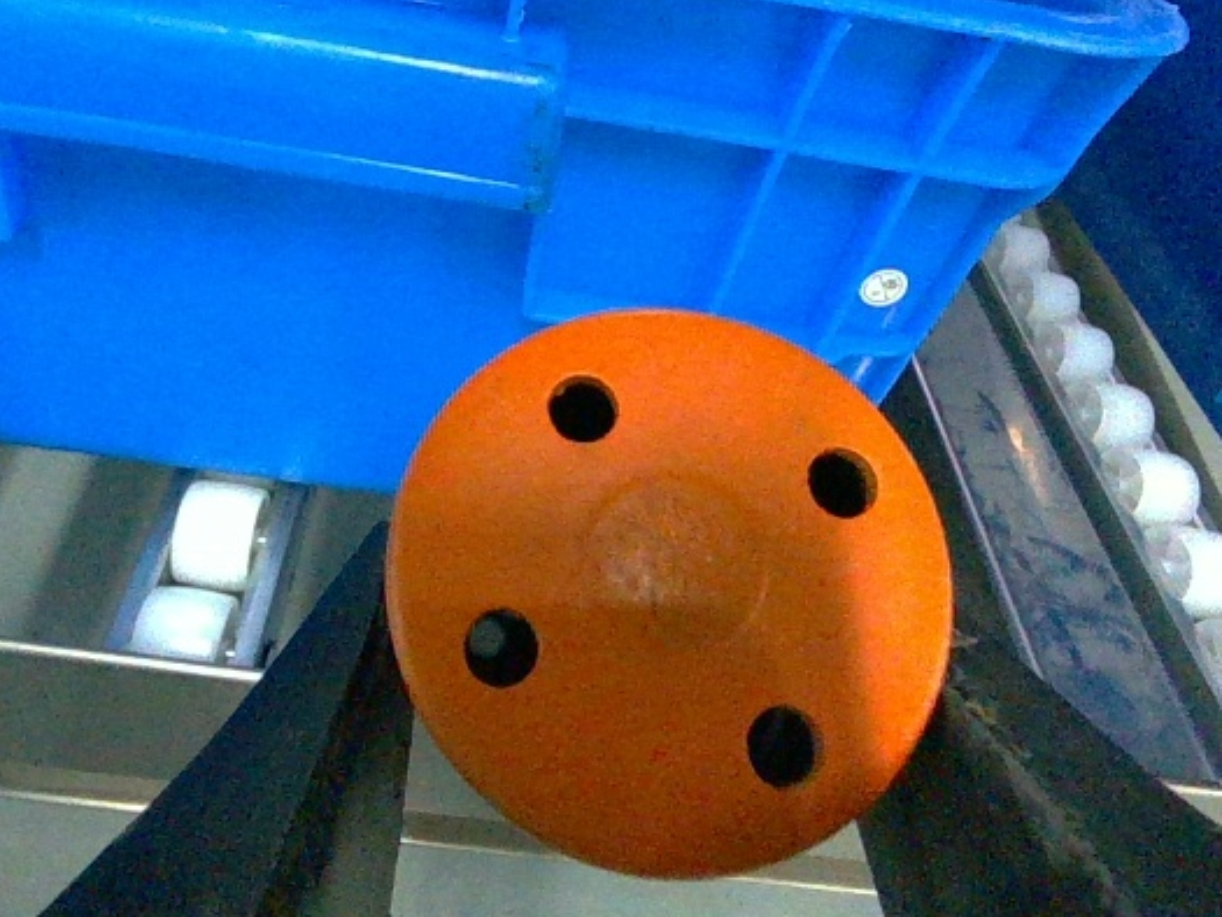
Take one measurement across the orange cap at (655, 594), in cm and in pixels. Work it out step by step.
True span: about 4.4 cm
Opposite edges: (385, 594), (953, 594)
Span in the image = 953 - 385 = 568 px
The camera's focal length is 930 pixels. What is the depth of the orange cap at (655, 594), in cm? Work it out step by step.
Depth = focal length * true span / span in the image = 930 * 4.4 / 568 = 7.2 cm
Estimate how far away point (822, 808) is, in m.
0.069
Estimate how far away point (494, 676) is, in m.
0.072
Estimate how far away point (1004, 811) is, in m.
0.066
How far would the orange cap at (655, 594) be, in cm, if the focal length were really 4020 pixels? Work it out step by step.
Depth = focal length * true span / span in the image = 4020 * 4.4 / 568 = 31.1 cm
